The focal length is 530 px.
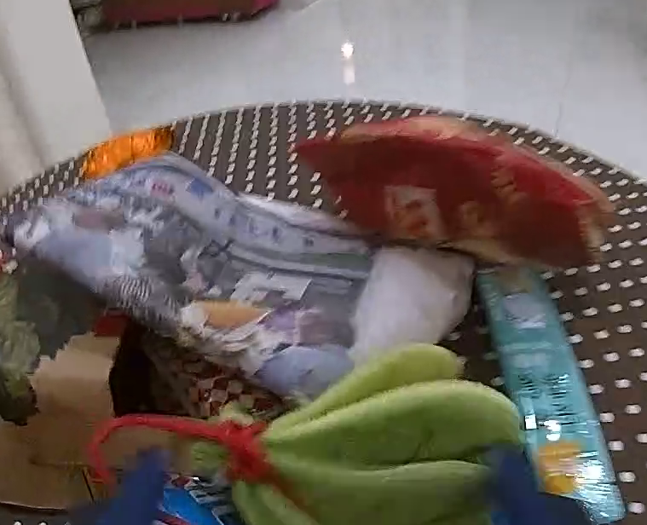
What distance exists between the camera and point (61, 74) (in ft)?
5.222

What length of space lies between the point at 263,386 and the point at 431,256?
9.1cm

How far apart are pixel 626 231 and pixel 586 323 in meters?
0.066

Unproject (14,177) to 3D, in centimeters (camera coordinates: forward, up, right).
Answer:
(159.2, 31.9, -106.3)

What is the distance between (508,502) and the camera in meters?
0.087

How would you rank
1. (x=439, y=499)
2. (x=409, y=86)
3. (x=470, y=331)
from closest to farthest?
(x=439, y=499) < (x=470, y=331) < (x=409, y=86)

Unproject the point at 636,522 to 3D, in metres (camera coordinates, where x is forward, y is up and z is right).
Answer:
(0.127, -0.077, 0.097)

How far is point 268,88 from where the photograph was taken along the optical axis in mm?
2105

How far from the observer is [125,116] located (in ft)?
6.976

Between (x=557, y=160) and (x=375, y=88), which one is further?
(x=375, y=88)

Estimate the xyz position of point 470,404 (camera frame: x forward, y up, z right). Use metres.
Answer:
(0.107, -0.030, 0.031)

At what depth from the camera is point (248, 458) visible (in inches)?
4.14

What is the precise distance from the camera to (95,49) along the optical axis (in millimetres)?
3065

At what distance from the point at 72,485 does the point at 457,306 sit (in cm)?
14.8

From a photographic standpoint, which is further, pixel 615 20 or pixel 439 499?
pixel 615 20

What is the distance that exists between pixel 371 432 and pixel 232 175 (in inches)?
8.04

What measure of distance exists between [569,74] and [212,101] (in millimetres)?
1507

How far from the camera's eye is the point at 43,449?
147mm

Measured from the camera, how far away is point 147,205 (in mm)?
161

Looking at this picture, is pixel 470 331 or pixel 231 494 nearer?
pixel 231 494

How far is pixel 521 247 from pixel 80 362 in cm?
14.9

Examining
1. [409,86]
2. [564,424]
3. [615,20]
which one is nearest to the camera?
[564,424]

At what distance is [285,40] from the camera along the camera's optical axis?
2543mm
